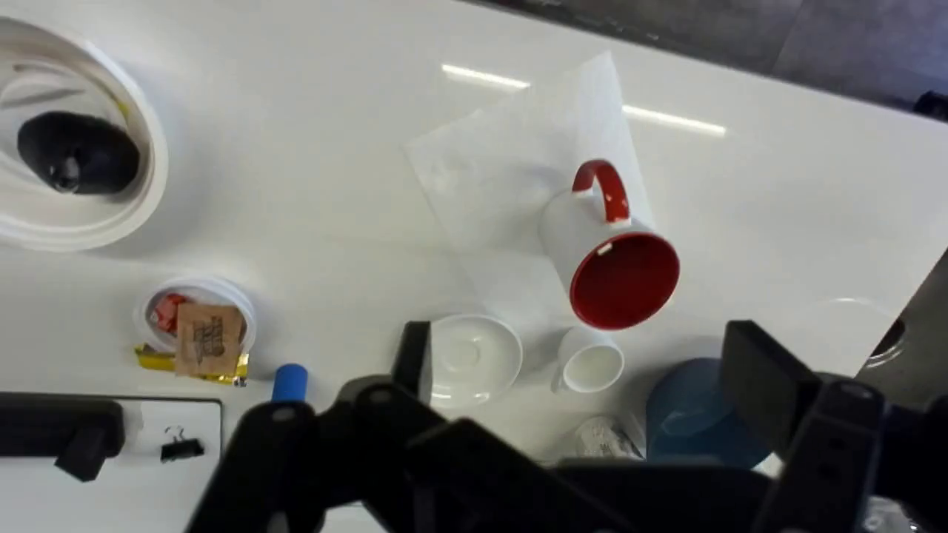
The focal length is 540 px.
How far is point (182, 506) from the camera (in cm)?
57.9
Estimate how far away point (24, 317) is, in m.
0.448
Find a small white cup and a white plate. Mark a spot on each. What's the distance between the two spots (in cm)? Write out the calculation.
Small white cup: at (590, 357), depth ≈ 54.7 cm
White plate: at (475, 343), depth ≈ 53.6 cm
Difference in the image plane ≈ 11.7 cm
Depth difference = 54.7 - 53.6 = 1.1 cm
Straight-line distance = sqrt(difference in the image plane^2 + depth difference^2) = sqrt(11.7^2 + 1.1^2) = 11.8 cm
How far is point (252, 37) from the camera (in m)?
0.373
